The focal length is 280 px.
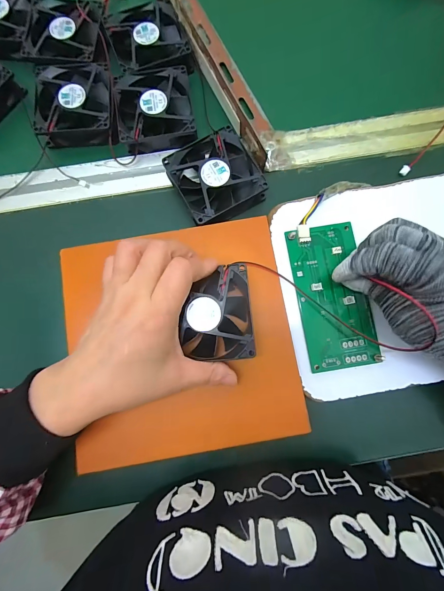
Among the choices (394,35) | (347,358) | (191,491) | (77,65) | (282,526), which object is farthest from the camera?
(394,35)

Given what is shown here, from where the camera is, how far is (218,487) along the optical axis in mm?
222

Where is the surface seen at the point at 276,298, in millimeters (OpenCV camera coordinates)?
(52, 3, 263)

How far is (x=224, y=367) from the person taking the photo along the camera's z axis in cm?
23.0

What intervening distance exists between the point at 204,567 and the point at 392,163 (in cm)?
38.2

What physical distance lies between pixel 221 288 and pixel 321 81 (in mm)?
484

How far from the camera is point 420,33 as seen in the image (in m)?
0.372

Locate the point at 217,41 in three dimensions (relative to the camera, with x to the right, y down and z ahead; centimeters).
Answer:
(-0.5, -29.5, 32.5)

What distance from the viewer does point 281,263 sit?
270 mm

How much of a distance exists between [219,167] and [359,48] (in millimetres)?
369

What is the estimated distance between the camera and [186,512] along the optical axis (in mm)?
201

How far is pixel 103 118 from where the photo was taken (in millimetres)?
291

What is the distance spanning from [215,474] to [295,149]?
0.328 metres

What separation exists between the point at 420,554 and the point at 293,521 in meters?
0.075

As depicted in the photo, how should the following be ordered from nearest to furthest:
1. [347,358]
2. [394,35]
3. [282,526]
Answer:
[282,526]
[347,358]
[394,35]

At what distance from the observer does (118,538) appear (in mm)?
221

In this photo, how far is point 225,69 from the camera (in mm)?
321

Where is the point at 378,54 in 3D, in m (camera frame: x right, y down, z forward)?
(0.235, -0.363, 0.419)

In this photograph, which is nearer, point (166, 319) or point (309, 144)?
point (166, 319)

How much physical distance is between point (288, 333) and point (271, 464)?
0.113 metres

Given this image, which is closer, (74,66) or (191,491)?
(191,491)

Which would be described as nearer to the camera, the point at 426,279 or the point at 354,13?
the point at 426,279

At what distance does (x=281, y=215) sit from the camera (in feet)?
0.909
